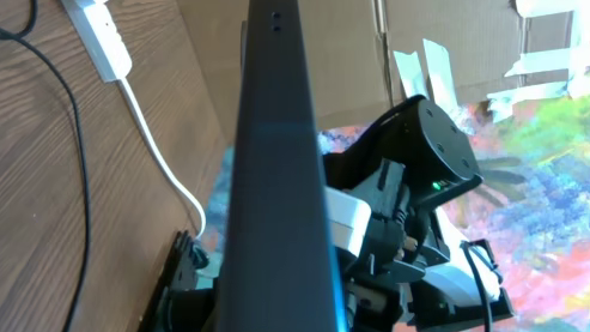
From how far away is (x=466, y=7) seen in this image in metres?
0.849

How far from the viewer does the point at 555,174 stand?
1082 mm

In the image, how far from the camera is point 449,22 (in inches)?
34.12

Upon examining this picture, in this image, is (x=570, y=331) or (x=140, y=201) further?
(x=570, y=331)

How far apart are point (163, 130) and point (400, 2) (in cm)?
57.2

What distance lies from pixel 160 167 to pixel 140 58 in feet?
0.625

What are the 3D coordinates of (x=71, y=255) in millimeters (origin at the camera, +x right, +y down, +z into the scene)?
(-248, 100, 423)

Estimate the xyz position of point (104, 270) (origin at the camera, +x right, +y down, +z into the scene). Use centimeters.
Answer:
(-23.5, 12.8, 47.3)

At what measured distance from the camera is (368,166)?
0.245 meters

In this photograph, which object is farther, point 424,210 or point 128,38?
point 128,38

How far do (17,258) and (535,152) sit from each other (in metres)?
1.139

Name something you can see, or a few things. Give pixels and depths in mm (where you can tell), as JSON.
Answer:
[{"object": "socket", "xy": [92, 0], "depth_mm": 454}, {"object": "phone", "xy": [280, 163]}, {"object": "black cable", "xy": [85, 187]}]

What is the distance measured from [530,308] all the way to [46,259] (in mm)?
1477

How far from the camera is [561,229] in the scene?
1.178 metres

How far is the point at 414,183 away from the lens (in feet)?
0.768

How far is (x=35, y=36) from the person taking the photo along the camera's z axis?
1.368 ft

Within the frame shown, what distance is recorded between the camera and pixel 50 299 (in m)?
0.387

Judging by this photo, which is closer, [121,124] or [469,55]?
[121,124]
